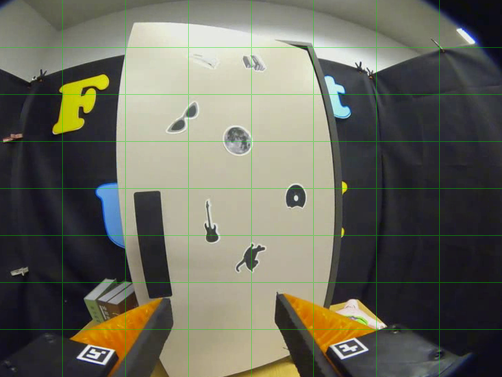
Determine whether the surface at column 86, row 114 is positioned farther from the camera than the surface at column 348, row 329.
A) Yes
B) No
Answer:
A) Yes
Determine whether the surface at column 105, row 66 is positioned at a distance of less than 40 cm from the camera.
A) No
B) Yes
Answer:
A) No
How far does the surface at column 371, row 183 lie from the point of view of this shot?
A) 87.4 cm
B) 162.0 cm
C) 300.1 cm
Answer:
A) 87.4 cm
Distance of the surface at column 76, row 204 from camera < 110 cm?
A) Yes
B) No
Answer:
A) Yes
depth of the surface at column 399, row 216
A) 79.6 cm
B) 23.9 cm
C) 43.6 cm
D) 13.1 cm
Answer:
A) 79.6 cm
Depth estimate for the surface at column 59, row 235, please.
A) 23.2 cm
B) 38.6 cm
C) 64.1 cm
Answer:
C) 64.1 cm
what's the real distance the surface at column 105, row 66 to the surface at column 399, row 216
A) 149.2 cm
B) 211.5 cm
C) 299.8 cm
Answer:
A) 149.2 cm
